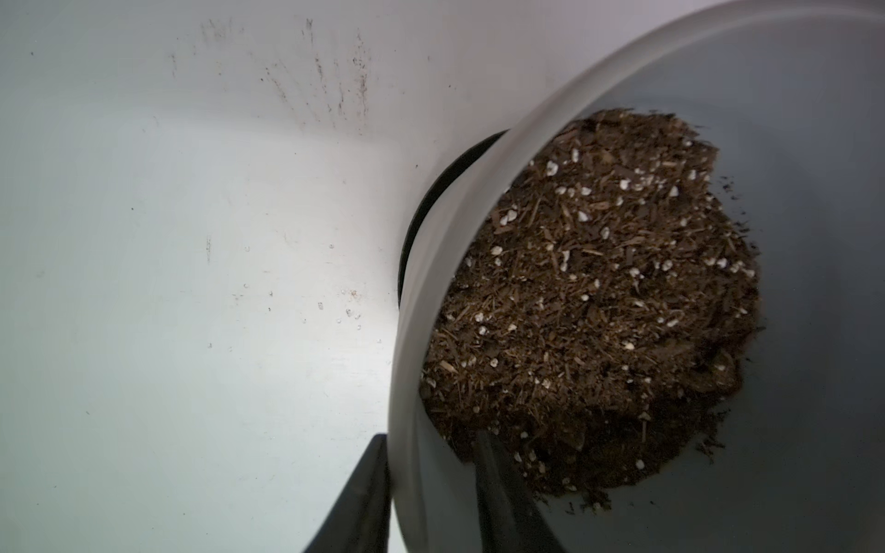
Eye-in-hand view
The lateral shift required before the jaws line up with the soil at (594,331) is 3.2 in to the right.
Measured along the approach axis, the fingertips are short of the soil at (594,331) by 2.7 in.
